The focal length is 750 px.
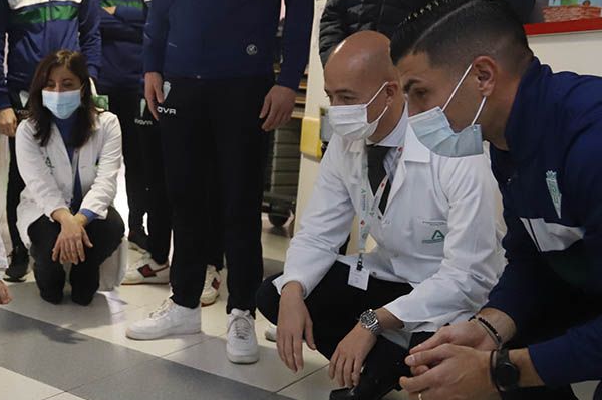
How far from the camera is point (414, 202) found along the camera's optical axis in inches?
78.0

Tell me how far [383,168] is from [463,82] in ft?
2.40

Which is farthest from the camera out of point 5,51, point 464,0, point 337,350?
point 5,51

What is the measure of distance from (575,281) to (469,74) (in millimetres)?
427

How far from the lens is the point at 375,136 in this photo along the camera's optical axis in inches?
79.9

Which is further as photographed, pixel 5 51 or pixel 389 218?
pixel 5 51

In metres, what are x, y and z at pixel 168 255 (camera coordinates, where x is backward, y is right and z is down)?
(-3.57, -0.64, 0.27)

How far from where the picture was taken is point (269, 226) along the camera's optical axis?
17.7ft

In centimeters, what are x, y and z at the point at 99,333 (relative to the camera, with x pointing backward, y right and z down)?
(-259, -71, 47)

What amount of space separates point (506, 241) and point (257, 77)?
119 centimetres

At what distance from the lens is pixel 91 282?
9.65 feet

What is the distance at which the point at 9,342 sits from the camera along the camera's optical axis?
238cm

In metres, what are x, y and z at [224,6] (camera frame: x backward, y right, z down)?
(-2.46, -0.25, -0.64)

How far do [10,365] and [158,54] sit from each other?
1210 millimetres

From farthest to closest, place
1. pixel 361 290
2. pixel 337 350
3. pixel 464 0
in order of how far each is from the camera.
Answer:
pixel 361 290 → pixel 337 350 → pixel 464 0

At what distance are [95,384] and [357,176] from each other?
950mm

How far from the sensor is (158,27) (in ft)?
8.77

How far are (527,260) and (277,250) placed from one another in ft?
9.80

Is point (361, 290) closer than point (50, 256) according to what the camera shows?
Yes

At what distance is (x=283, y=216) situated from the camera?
5.07m

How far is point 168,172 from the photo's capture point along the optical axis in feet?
8.53

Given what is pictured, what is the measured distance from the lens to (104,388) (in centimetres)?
208
